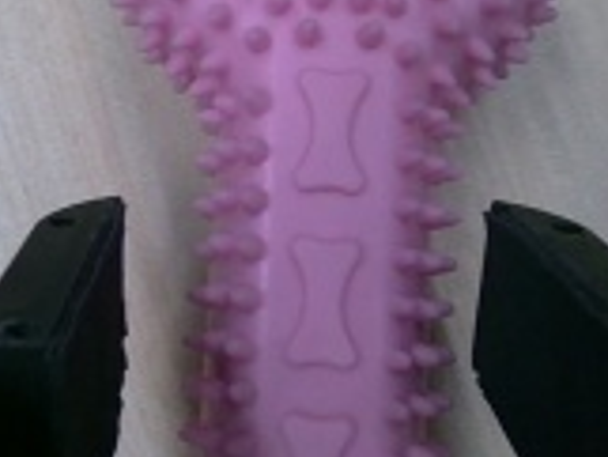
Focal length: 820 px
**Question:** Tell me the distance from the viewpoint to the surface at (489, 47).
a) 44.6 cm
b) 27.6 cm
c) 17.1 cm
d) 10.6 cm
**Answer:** d)

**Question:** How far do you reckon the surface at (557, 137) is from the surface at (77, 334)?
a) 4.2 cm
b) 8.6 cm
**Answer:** b)

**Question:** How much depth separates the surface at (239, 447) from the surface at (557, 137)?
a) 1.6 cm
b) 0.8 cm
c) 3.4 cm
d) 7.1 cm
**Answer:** c)

